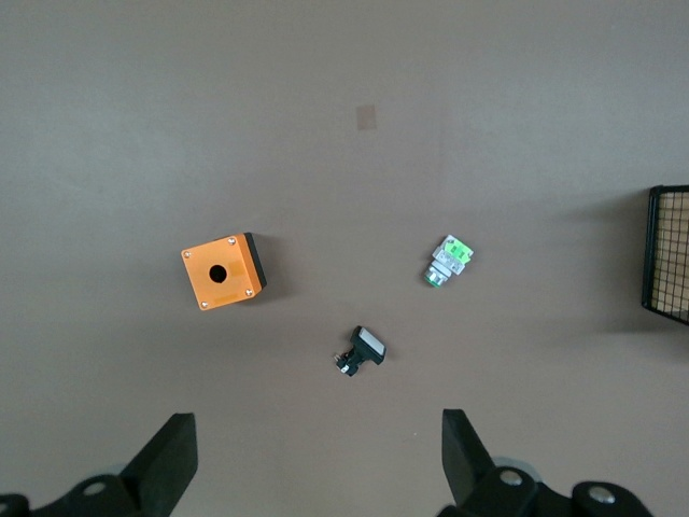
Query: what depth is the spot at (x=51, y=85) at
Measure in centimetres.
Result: 53.4 centimetres
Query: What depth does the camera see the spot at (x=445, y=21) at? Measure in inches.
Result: 19.7 inches
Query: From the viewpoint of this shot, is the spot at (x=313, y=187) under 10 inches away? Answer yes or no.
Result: no
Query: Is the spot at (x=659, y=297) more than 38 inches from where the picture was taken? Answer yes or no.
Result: no
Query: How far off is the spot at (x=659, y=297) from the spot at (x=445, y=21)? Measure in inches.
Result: 17.2 inches
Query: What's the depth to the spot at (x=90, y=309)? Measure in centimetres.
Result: 58.0 centimetres
